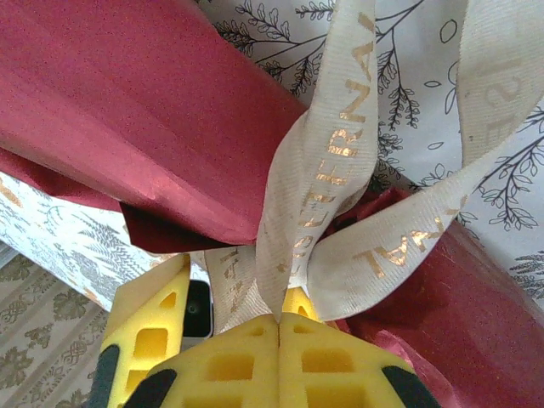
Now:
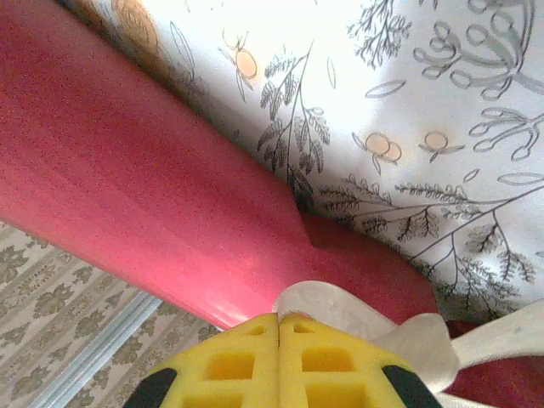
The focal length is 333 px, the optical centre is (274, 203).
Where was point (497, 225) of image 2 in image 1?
[393, 51]
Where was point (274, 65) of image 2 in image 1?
out of view
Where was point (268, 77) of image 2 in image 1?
out of view
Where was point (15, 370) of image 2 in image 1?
out of view
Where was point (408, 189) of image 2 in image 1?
[309, 12]
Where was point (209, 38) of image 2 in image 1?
out of view
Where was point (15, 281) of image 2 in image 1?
out of view
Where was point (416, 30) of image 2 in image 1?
out of view
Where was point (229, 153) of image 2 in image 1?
out of view
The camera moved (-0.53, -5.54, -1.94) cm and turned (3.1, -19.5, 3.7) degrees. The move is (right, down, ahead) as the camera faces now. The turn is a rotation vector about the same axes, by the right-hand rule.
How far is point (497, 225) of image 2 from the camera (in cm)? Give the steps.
Same point in image 1: (393, 51)
Lens distortion: small
Corrected for the turn = (393, 51) rotated by (-3.1, 19.5, -3.7) degrees = (527, 32)
Shift in y = 32 - 225 = -193 px
Pixels from centre = 32 - 203 = -171 px
Depth = (focal length × move down - pixels from centre × move ahead) / shift = (333 × (-5.54) - (-171) × (-1.94)) / (-193) = (-1844.82 - 331.74) / (-193) = -2176.56 / (-193) = 11.3 cm
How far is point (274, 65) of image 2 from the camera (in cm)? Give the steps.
Same point in image 1: out of view, so can't triangulate
Depth by eye ≈ 12.3 cm
